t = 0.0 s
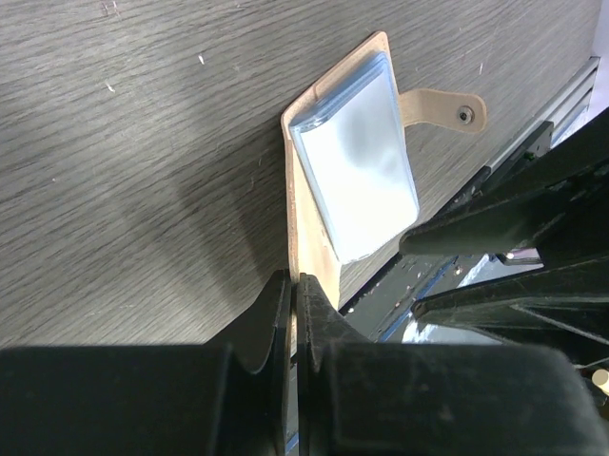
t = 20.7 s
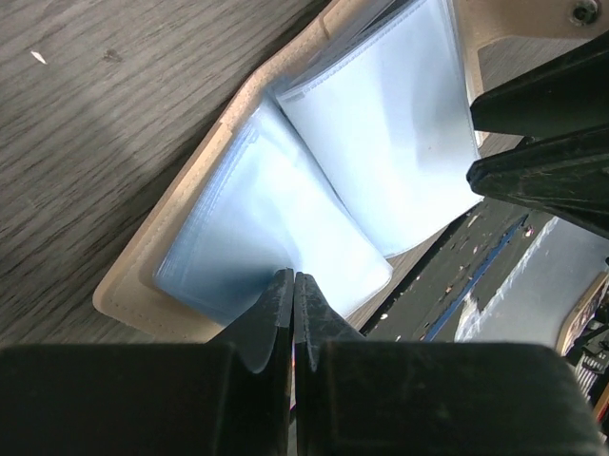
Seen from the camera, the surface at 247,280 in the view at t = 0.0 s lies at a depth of 0.196 metres.
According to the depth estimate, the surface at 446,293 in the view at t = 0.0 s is 0.164 metres from the camera.
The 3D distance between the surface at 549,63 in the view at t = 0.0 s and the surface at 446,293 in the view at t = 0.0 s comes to 0.397 metres.
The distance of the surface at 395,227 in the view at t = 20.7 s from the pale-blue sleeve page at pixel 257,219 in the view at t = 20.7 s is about 0.059 metres.
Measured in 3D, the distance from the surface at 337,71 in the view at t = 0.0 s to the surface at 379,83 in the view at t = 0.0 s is 0.022 metres.
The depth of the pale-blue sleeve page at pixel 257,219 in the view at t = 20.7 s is 0.126 metres.
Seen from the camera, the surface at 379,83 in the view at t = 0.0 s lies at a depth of 0.200 metres.
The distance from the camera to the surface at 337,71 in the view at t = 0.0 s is 0.195 metres.
